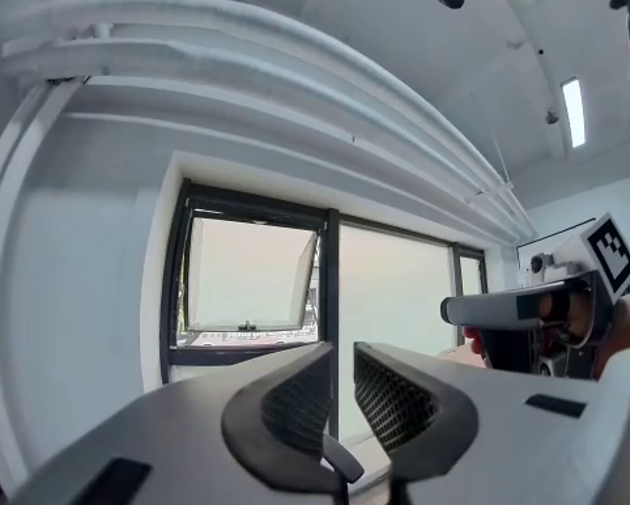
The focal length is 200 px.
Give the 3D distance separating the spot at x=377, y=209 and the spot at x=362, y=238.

30 centimeters

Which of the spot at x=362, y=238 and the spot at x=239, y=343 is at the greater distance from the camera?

The spot at x=362, y=238

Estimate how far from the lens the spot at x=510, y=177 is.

254 centimeters

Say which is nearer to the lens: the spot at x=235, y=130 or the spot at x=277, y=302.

The spot at x=235, y=130

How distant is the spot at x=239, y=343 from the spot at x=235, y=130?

129 centimeters

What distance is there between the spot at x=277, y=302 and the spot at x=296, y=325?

23 centimeters

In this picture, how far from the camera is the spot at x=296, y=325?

144 centimeters

